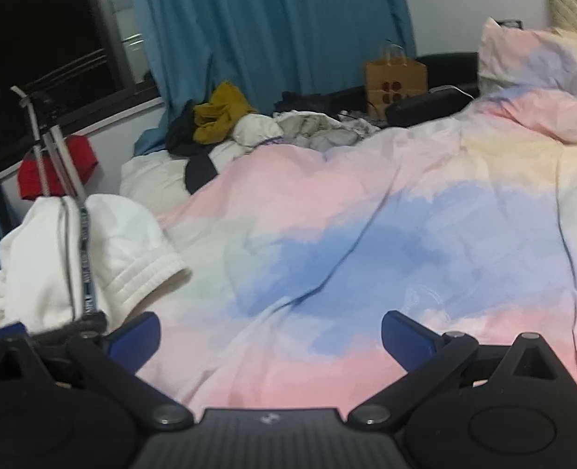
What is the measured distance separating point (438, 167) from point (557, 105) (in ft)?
1.38

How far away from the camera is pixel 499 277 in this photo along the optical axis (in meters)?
0.34

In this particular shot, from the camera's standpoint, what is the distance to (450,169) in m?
0.55

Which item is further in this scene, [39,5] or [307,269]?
[39,5]

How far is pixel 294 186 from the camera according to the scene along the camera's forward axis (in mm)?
553

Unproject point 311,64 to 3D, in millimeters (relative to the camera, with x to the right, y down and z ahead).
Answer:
(127, -908, 1699)

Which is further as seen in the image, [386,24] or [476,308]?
[386,24]

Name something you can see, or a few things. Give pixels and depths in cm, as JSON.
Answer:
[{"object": "brown paper bag", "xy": [396, 79], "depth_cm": 157.7}, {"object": "pillow", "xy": [545, 56], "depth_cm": 68.9}]

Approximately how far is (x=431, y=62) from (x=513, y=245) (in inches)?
60.02

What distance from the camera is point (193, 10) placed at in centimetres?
134.8

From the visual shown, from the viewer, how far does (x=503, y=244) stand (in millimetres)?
382

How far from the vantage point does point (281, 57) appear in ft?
5.41

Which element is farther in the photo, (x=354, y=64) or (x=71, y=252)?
(x=354, y=64)

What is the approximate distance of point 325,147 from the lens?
119.2cm

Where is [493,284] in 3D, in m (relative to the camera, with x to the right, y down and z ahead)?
(0.224, 0.054, 0.328)

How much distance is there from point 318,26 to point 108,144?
126.0 centimetres

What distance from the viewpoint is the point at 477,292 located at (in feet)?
1.06

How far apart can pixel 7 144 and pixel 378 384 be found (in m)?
2.08
